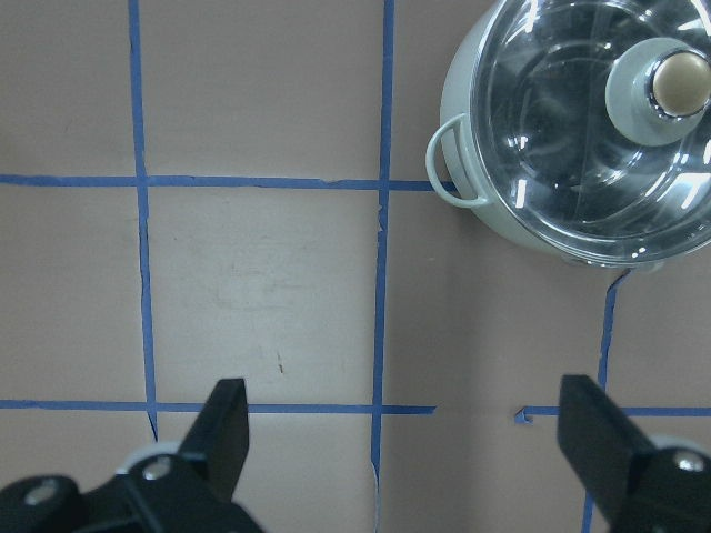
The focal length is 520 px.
Determine whether the pot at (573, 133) is within 700 mm of the end-effector fingertips. (yes/no)
Answer:
Yes.
